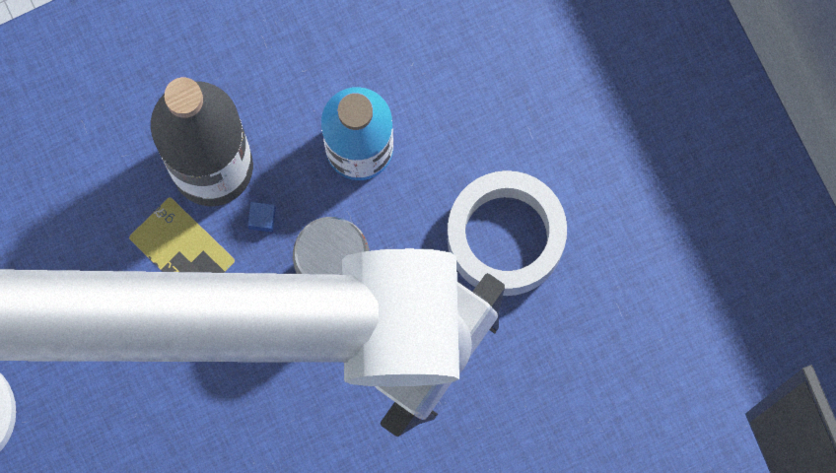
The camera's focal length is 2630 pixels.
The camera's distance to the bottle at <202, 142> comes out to 2.2 meters.
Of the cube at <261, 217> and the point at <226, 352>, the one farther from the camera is the cube at <261, 217>.
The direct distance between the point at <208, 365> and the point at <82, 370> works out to 0.1 meters.
